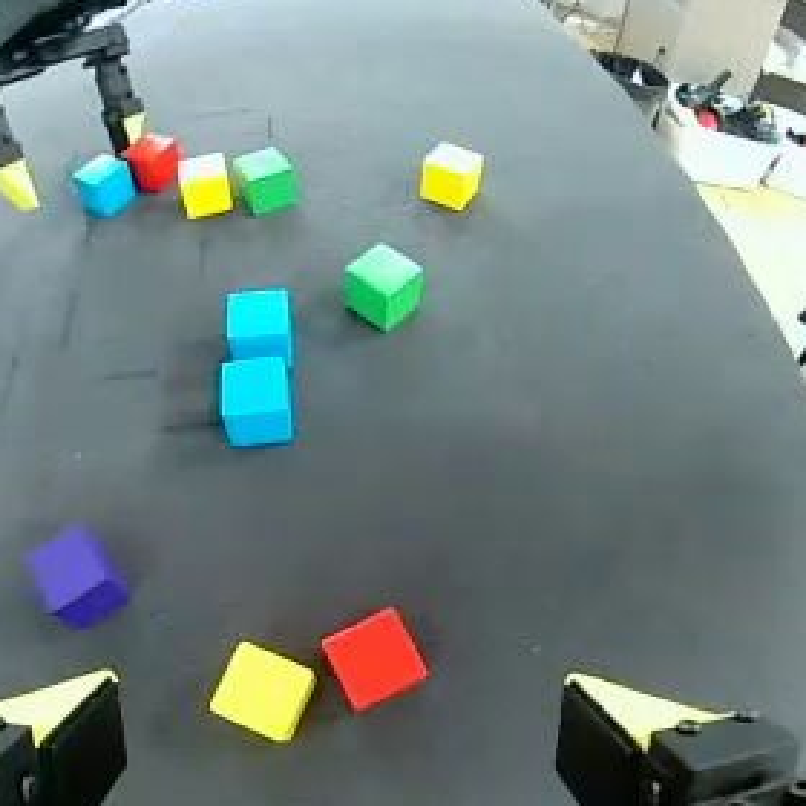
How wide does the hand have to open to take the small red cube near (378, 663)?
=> 3.2 cm
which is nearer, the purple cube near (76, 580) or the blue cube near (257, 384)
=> The purple cube
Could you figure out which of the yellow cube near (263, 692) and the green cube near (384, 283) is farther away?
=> The green cube
